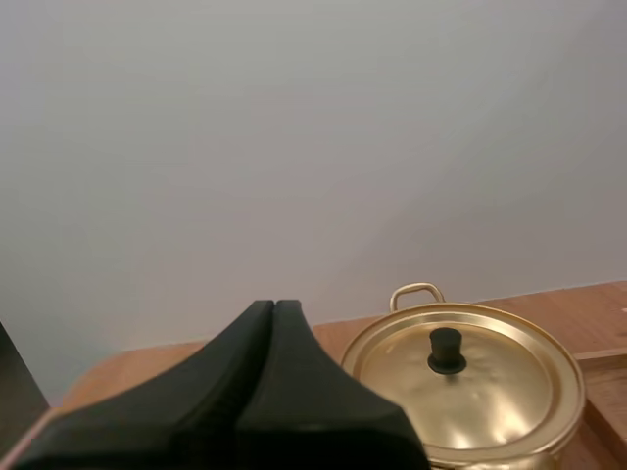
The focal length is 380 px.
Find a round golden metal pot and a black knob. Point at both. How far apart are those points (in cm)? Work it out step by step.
Round golden metal pot: at (497, 405), depth ≈ 24.4 cm
Black knob: at (447, 361), depth ≈ 27.7 cm
Difference across the image ≈ 2.8 cm
Depth difference = 27.7 − 24.4 = 3.3 cm
Distance = √(difference across the image² + depth difference²) = √(2.8² + 3.3²) = 4.3 cm
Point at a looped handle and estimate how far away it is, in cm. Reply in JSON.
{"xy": [421, 286], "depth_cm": 37.7}
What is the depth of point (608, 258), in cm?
47.2
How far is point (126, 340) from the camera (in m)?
0.537
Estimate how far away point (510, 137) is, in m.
0.425
